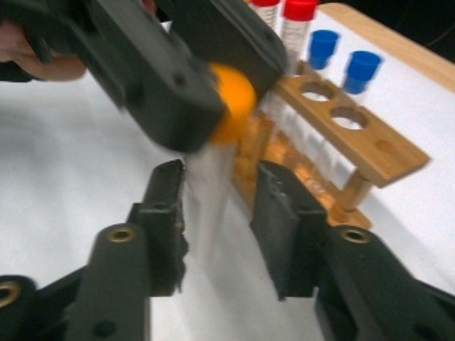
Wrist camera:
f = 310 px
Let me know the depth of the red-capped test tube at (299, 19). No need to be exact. About 19cm.
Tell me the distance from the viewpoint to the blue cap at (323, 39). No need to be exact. 18cm or so.
